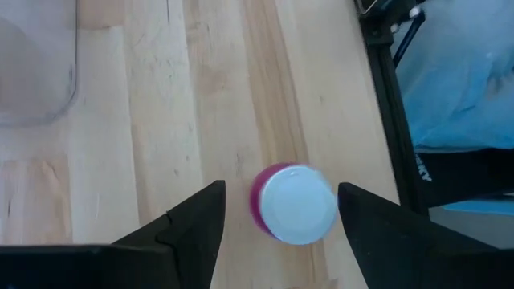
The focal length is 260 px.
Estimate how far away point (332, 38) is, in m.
0.209
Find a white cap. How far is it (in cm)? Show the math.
Pixel: (299, 205)
Edge pixels: (276, 172), (320, 238)
Apparent size = √((320 - 276)² + (238 - 172)²) = 79 px
True size ≈ 2.7 cm
Distance from the camera = focal length × true size / apparent size = 260 × 2.7 / 79 = 8.9 cm
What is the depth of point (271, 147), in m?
0.193
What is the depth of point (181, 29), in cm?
20.1
